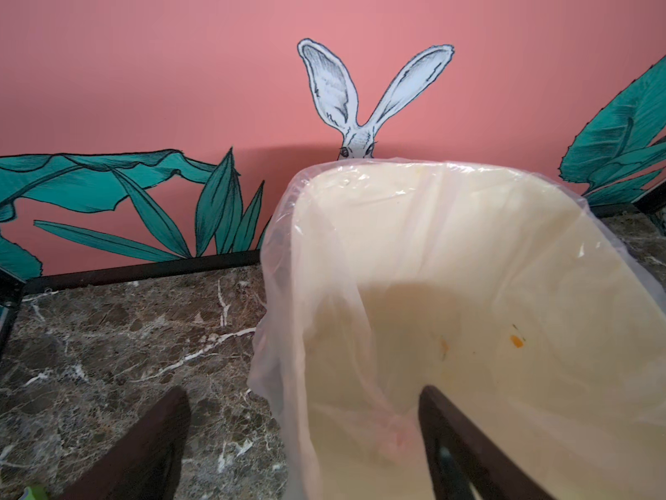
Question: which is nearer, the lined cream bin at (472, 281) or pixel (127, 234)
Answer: lined cream bin at (472, 281)

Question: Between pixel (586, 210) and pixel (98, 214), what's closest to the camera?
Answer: pixel (586, 210)

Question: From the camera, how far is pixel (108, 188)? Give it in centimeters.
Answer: 30.8

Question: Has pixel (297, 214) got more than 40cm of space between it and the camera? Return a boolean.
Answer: false

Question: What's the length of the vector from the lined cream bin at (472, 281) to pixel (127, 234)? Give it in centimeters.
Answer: 44.5

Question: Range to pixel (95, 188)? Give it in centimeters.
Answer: 30.3

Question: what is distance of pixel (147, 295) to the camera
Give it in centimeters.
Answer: 39.5

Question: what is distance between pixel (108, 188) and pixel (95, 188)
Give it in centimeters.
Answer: 1.4

